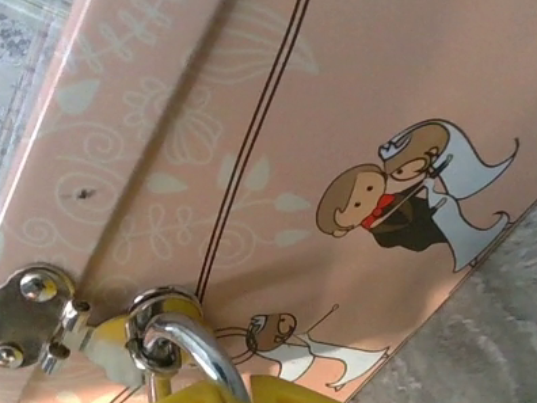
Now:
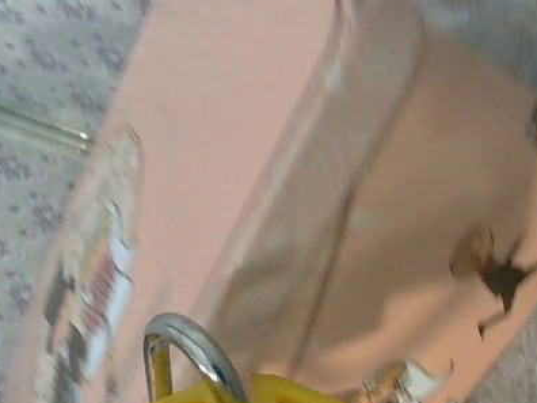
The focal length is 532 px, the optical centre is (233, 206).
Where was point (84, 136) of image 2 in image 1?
hidden
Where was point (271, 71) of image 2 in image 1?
out of view
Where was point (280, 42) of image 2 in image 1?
out of view
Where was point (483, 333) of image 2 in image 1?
moved
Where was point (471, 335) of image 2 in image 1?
moved
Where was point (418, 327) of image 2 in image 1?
moved
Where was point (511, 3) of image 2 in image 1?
out of view
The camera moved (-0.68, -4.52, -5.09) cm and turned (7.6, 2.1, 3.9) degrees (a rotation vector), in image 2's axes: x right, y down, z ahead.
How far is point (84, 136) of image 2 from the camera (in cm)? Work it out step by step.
Same point in image 1: hidden, so can't triangulate
Estimated depth ~ 78.2 cm
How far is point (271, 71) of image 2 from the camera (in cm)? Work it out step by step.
Same point in image 1: out of view, so can't triangulate
Estimated depth ~ 10.5 cm
